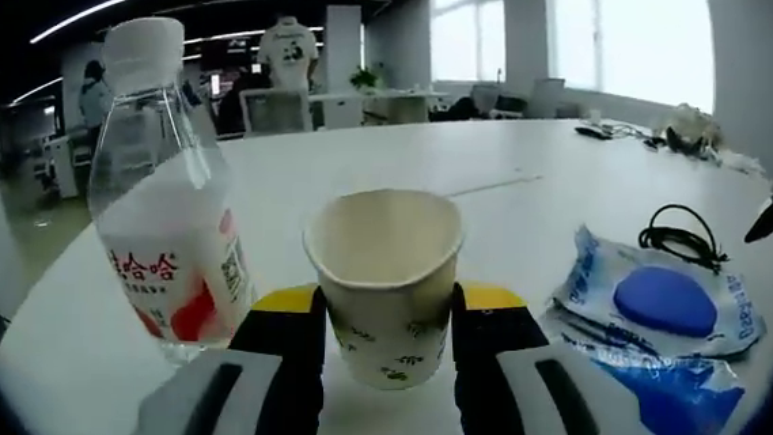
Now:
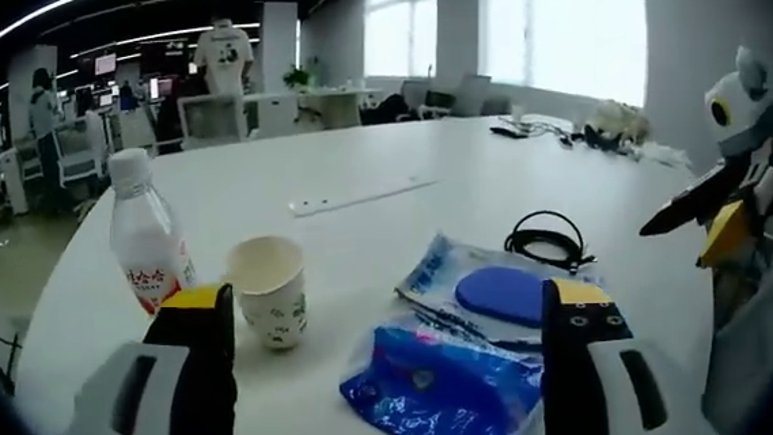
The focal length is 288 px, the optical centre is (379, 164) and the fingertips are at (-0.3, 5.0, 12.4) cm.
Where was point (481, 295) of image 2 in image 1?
[646, 303]
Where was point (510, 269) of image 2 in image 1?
[664, 270]
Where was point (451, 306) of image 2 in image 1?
[618, 319]
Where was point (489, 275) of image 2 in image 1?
[648, 277]
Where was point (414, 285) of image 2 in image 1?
[573, 292]
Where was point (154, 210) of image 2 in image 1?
[181, 144]
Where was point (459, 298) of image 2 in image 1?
[622, 308]
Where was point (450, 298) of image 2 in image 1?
[612, 308]
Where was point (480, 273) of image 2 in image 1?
[637, 276]
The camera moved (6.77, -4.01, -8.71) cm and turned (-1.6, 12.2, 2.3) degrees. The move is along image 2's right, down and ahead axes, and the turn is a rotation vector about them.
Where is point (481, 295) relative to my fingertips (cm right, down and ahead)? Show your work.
Match in image 1: (646, 303)
Lens distortion: too large to triangulate
Depth ≈ 25.1 cm
Right of the camera ≈ 10.1 cm
Down from the camera ≈ 13.0 cm
From the fingertips = (right, down, depth) - fingertips = (10.1, 13.0, 25.1) - (-0.3, 5.0, 12.4) = (10.4, 8.0, 12.7) cm
Between the fingers? no
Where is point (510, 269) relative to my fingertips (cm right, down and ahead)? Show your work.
Match in image 1: (664, 270)
Lens distortion: too large to triangulate
Depth ≈ 28.3 cm
Right of the camera ≈ 14.6 cm
Down from the camera ≈ 11.8 cm
From the fingertips = (right, down, depth) - fingertips = (14.6, 11.8, 28.3) - (-0.3, 5.0, 12.4) = (14.9, 6.8, 15.9) cm
Between the fingers? no
